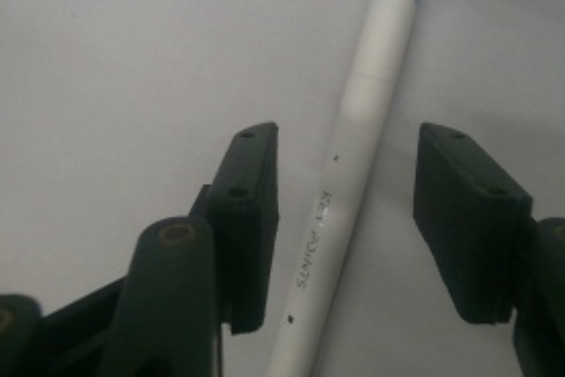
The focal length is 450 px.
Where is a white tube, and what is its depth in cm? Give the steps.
Position in the image: (383, 35)
Endpoints: (323, 170), (365, 182)
Apparent size = √((365 − 323)² + (182 − 170)²) = 44 px
True size ≈ 1.2 cm
Depth = focal length × true size ÷ apparent size = 450 × 1.2 ÷ 44 = 12.3 cm
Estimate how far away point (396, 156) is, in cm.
12.6
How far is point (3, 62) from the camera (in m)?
0.17
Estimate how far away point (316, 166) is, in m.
0.13
